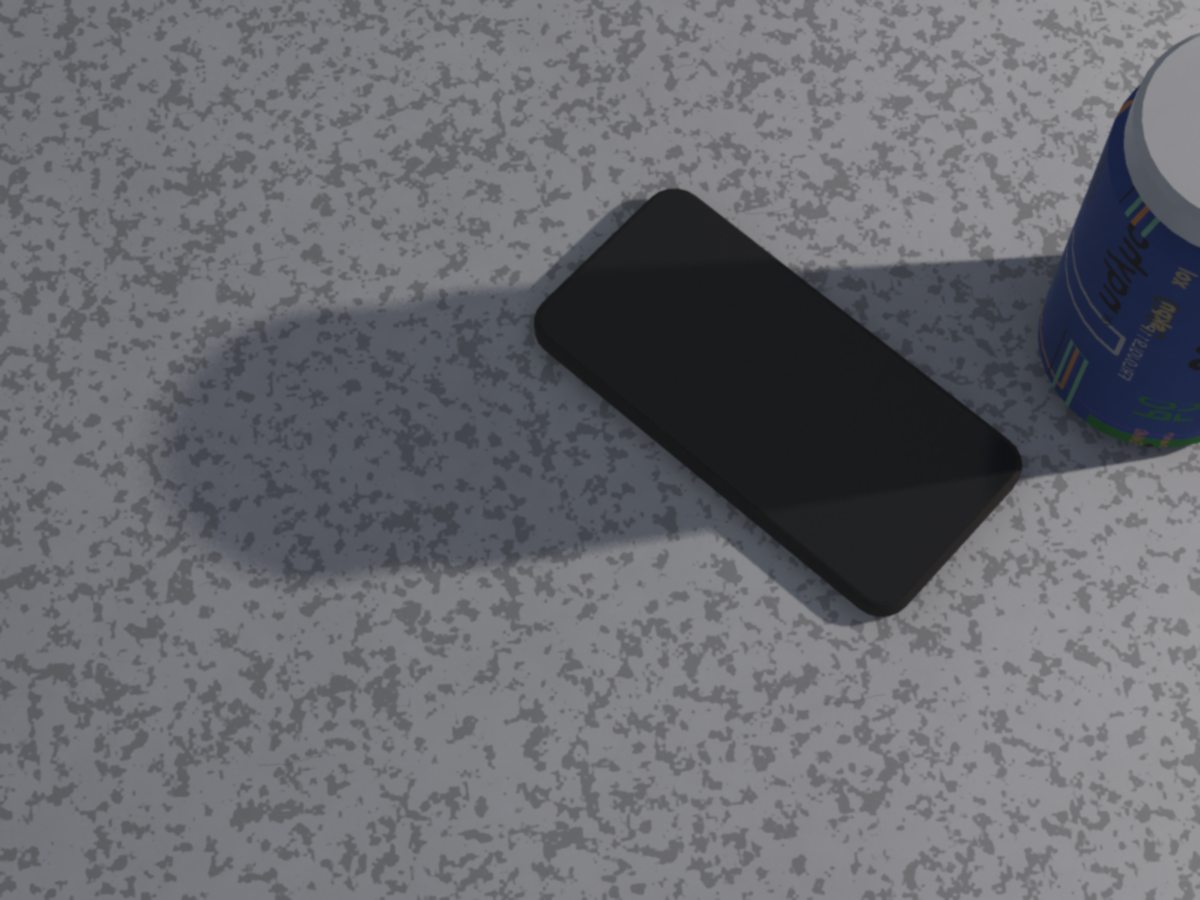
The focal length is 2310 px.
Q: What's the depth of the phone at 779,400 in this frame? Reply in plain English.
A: From where the picture was taken, the phone at 779,400 is about 706mm away.
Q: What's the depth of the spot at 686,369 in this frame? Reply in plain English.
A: From where the picture was taken, the spot at 686,369 is about 710mm away.
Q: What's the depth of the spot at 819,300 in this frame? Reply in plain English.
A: From where the picture was taken, the spot at 819,300 is about 720mm away.
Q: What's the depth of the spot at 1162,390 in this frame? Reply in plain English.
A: From where the picture was taken, the spot at 1162,390 is about 668mm away.
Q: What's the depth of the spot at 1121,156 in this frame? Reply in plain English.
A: From where the picture was taken, the spot at 1121,156 is about 617mm away.
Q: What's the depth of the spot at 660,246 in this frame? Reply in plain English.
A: From where the picture was taken, the spot at 660,246 is about 727mm away.
